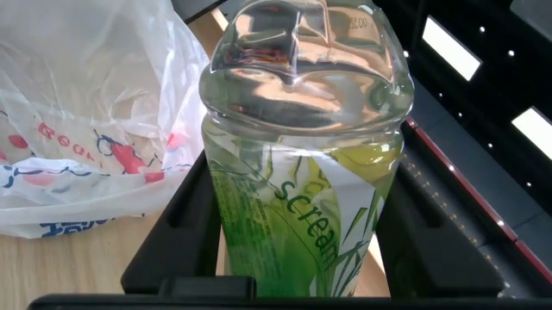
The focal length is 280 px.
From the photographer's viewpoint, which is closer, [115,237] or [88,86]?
[115,237]

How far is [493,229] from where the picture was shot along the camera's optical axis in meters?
2.07

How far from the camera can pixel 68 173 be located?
0.18m

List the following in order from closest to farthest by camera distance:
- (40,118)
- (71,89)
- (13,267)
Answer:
(13,267), (40,118), (71,89)

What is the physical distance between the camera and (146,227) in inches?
11.28

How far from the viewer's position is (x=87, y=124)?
0.31 m

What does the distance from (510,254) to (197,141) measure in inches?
101.21

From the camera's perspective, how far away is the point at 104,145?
31.3 centimetres

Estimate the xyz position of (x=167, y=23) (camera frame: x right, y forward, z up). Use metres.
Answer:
(-0.121, 0.314, 0.148)

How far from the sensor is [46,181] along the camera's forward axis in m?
0.17

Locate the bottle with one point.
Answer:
[301,172]

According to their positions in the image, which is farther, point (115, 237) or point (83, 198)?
point (115, 237)

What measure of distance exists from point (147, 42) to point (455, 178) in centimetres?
258.1

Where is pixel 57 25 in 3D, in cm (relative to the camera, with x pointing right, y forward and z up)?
(-22.1, 28.1, 13.2)

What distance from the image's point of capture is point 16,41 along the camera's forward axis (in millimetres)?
270

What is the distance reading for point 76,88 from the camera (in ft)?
1.05

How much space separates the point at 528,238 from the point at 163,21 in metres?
2.79
